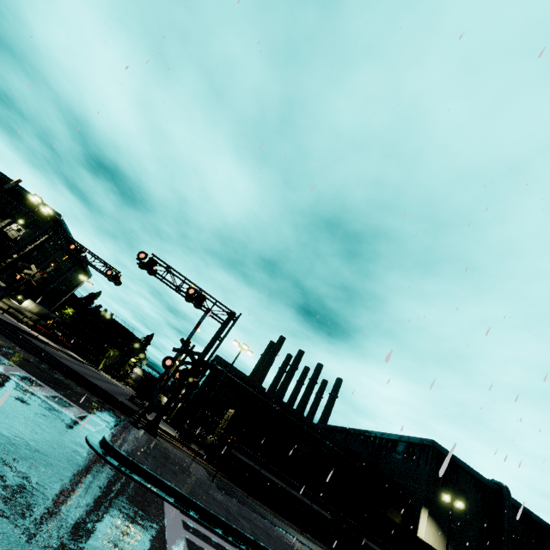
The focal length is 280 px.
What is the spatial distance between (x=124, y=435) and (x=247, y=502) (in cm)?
1001

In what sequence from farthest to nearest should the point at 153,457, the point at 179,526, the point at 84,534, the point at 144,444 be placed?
the point at 144,444 > the point at 153,457 > the point at 179,526 > the point at 84,534

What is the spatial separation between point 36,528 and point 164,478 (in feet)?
18.9

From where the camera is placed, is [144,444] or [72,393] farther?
[72,393]

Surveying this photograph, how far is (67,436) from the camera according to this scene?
23.8 ft

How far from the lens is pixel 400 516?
34.3 m

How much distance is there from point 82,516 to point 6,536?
1.56m

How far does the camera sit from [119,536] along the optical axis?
4.37 m

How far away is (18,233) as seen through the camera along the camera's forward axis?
4031 cm

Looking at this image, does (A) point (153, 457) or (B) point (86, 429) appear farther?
(A) point (153, 457)

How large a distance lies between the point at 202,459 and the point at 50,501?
59.5ft

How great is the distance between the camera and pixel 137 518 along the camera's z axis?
5379mm

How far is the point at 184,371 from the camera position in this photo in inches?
639

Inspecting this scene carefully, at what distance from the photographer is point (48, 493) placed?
423 centimetres

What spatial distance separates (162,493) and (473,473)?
4742cm

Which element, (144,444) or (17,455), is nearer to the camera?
(17,455)

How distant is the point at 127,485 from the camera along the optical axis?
674 cm

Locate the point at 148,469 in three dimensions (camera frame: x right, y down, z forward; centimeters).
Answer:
(-363, 557, 788)

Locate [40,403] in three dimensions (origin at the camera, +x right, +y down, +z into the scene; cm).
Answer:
(-734, 403, 862)

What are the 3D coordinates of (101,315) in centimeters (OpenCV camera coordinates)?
(-4927, 1162, 7825)

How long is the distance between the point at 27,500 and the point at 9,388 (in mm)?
6137

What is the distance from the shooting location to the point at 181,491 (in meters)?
8.00

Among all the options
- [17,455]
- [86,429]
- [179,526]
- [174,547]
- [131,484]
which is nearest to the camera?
[17,455]
